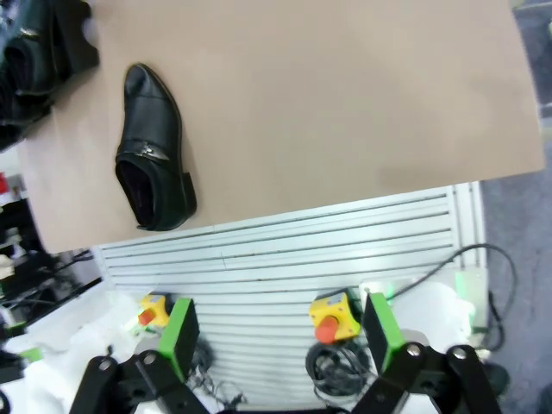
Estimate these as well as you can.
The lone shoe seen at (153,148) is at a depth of 17 in.
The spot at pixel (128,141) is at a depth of 17 in.
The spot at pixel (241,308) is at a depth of 28 in.
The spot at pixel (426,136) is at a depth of 13 in.
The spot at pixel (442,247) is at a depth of 19 in.
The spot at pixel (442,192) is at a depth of 18 in.
